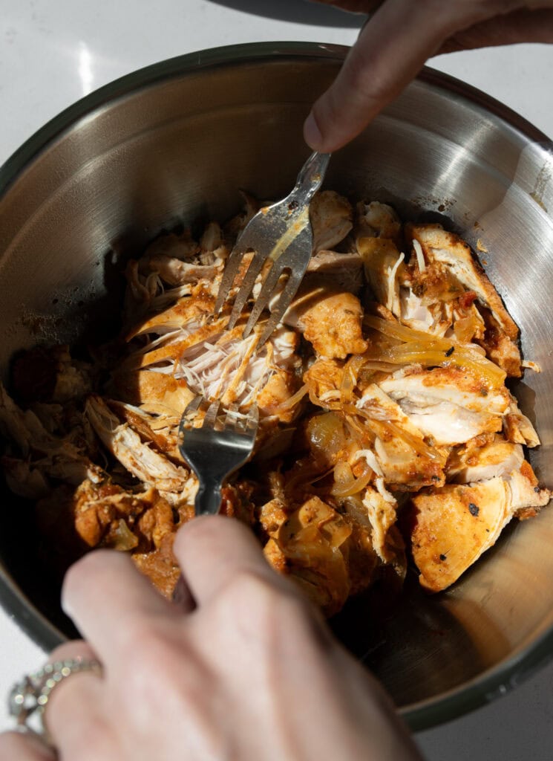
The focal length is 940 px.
The spot at (289, 644) and the cooked chicken piece located at (476, 284) sit about 0.226 m from each other.
Between the silver ring located at (40, 693) and the spot at (41, 186), the distance is 0.185 m.
The cooked chicken piece located at (476, 284) is at a depth of 0.395 m.
Taking the spot at (289, 644) as the reference, the spot at (14, 292) is farther away by 0.138 m.
From the spot at (14, 292) to the spot at (459, 3) it is 0.184 m.
The nearer to the camera, of the spot at (459, 3) and the spot at (41, 186), is the spot at (459, 3).
The estimated depth of the silver ring located at (40, 693) from the camera is 0.229 m.
